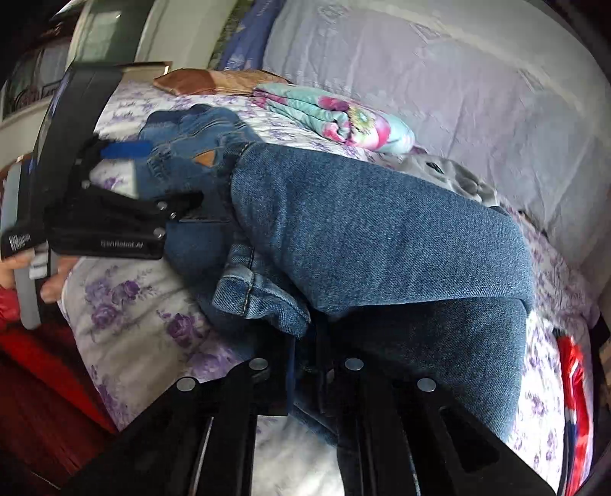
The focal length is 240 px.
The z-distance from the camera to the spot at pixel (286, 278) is 10.1 cm.
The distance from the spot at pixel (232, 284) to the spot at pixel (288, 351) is 3.5 cm.
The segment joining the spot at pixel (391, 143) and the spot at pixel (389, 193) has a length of 67.6 cm.
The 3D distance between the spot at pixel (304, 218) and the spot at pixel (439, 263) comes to 5.3 cm.
